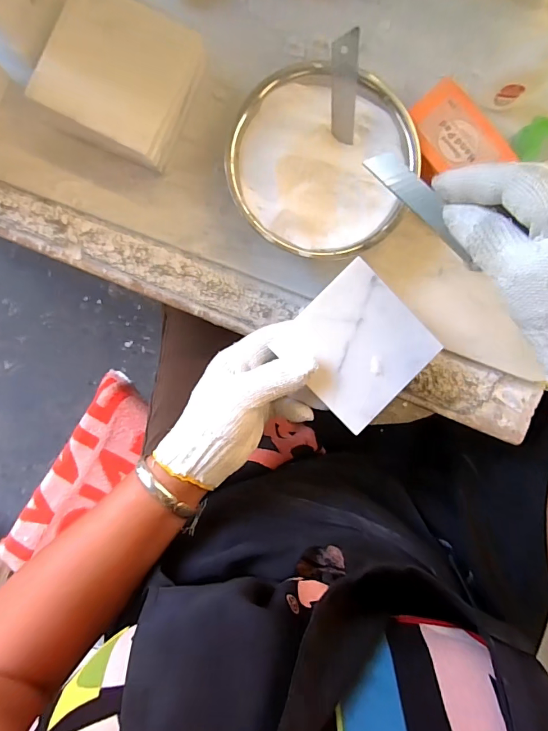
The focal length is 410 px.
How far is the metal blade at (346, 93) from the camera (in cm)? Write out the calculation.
Edge pixels: (348, 31), (343, 144)
True size ≈ 8.3 cm
Apparent size = √((348 - 343)² + (144 - 31)²) = 113 px
Depth = focal length · true size / apparent size = 410 · 8.3 / 113 = 30.1 cm
